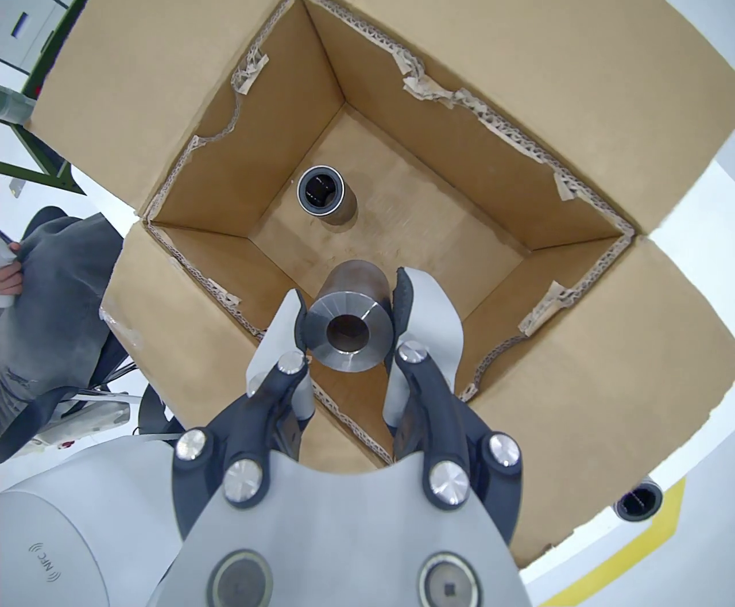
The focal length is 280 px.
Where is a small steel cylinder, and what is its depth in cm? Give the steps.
Pixel: (317, 182)
Opposite edges: (305, 211), (346, 183)
Apparent size = √((346 − 305)² + (211 − 183)²) = 50 px
Actual size ≈ 5.0 cm
Depth = focal length × actual size / apparent size = 280 × 5.0 / 50 = 28.0 cm
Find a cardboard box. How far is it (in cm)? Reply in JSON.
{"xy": [511, 150], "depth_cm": 17.6}
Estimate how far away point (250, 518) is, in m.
0.05
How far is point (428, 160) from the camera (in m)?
0.30
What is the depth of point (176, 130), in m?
0.21
